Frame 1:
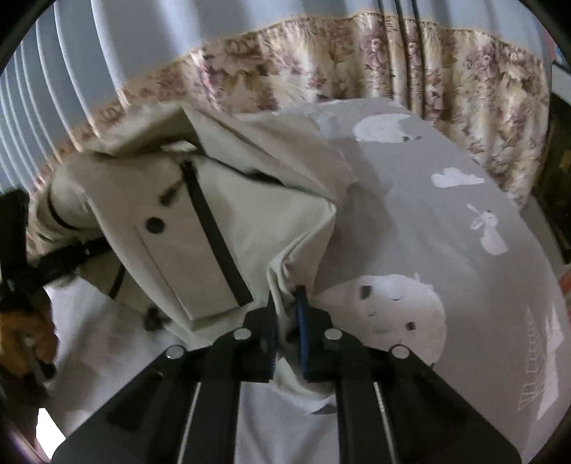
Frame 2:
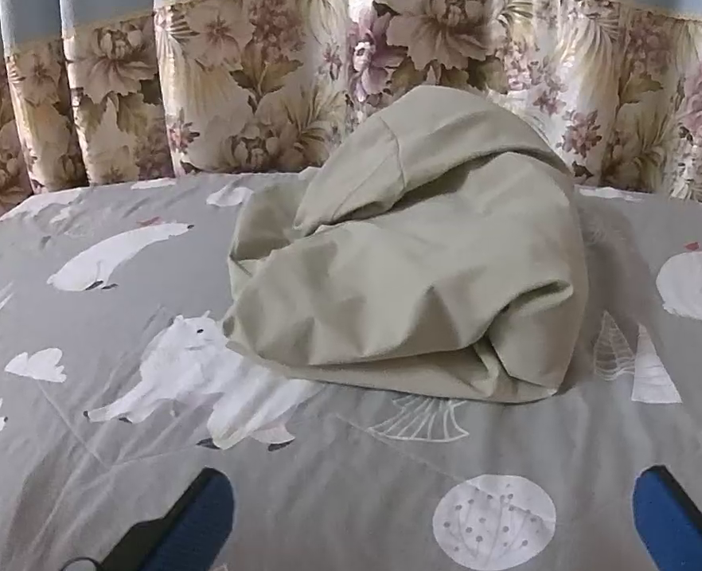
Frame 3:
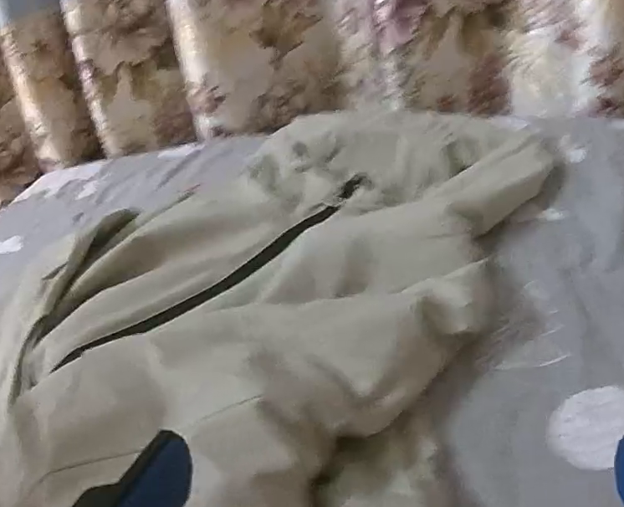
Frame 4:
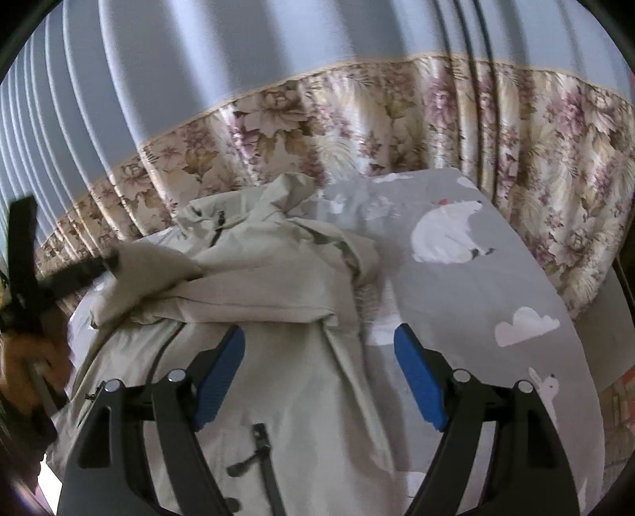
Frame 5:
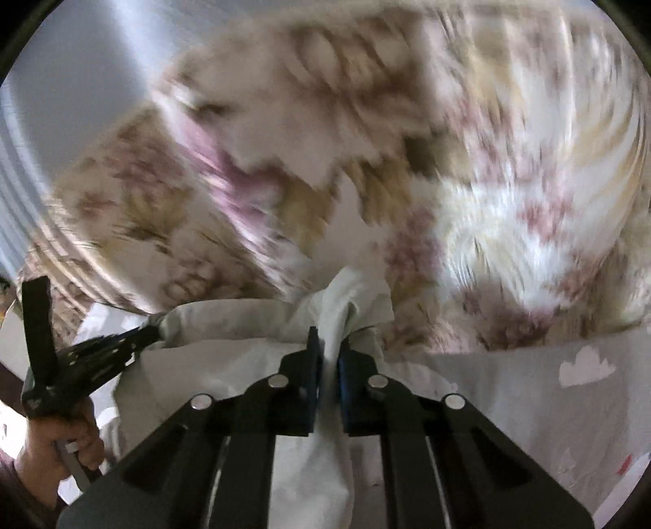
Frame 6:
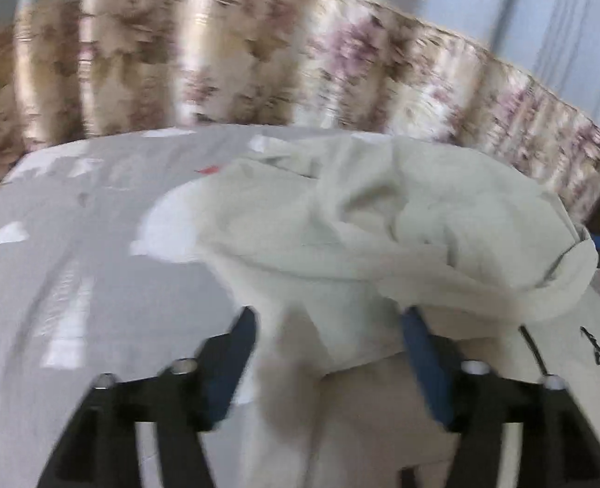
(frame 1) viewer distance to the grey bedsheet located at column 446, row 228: 152 mm
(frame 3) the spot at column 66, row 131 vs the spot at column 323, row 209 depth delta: 333 mm
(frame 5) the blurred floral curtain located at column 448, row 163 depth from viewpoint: 176 mm
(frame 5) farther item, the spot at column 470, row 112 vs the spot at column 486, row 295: The spot at column 486, row 295
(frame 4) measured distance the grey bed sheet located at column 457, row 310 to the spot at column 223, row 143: 618 mm
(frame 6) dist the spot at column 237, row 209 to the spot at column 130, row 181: 137 mm
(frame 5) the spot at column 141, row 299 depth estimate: 282 mm
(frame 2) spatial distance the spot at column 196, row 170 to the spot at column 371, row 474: 533 mm
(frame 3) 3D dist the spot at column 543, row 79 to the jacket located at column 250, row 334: 567 mm
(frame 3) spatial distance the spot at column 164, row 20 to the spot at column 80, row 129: 224 mm
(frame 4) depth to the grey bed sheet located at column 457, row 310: 200 mm
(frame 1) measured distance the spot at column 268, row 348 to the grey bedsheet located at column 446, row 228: 171 mm
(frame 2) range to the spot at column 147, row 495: 232 mm
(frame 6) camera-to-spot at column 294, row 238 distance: 239 mm
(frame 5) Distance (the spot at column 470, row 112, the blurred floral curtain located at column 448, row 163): 53 mm
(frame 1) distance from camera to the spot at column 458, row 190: 176 mm
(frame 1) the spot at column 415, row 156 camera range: 230 mm
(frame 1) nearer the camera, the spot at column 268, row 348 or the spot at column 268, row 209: The spot at column 268, row 348
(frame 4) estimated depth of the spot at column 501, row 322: 172 mm
